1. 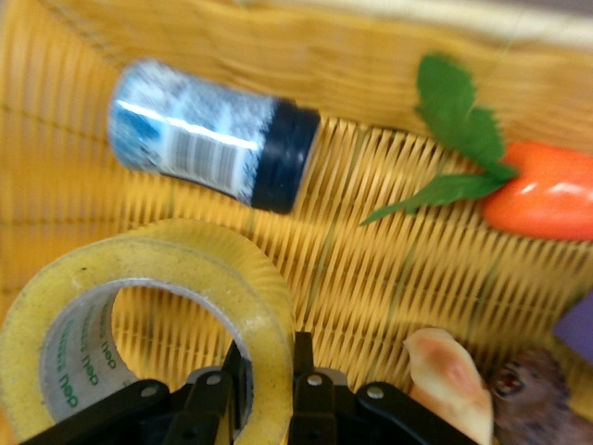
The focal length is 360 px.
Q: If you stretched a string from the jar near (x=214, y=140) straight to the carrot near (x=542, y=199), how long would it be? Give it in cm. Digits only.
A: 13
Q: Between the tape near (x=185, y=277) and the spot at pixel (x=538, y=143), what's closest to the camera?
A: tape near (x=185, y=277)
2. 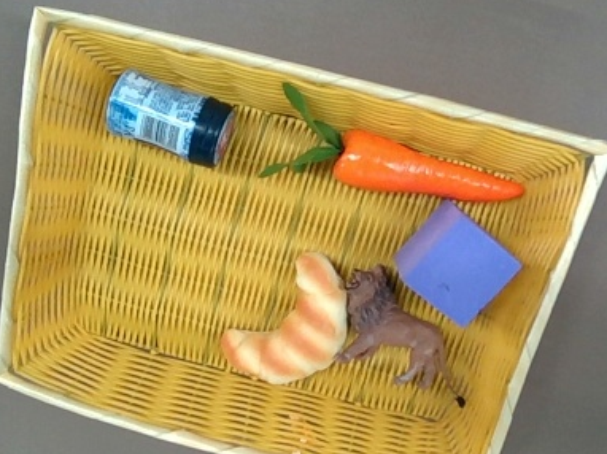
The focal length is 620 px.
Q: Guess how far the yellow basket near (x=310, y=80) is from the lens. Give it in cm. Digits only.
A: 40
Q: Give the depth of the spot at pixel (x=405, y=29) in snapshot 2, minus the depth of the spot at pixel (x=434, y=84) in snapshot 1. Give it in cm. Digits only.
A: 32
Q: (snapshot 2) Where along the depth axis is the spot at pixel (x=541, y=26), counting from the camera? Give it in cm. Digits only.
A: 44
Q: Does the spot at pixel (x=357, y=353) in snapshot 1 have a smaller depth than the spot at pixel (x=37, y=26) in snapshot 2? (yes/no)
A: Yes.
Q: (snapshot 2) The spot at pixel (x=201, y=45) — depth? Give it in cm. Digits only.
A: 40
